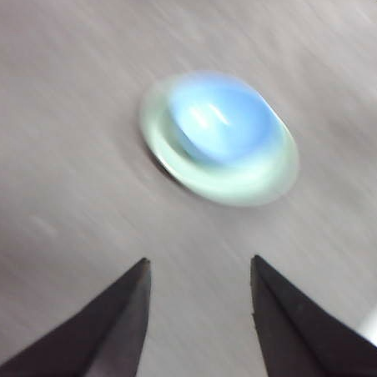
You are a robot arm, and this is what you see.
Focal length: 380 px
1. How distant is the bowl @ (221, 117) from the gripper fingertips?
420 mm
